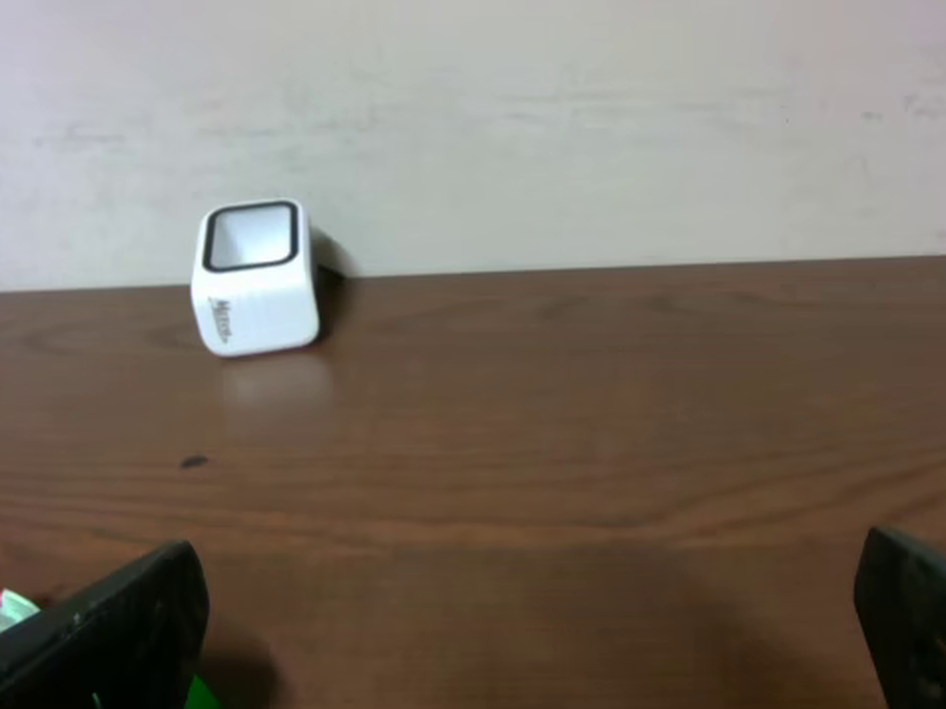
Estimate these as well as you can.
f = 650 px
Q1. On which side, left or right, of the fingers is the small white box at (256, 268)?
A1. Left

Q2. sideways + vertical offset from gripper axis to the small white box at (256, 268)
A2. Left by 19.6 cm, down by 6.7 cm

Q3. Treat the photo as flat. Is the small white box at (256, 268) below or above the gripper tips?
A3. Above

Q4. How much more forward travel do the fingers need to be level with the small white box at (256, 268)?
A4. 38.6 cm

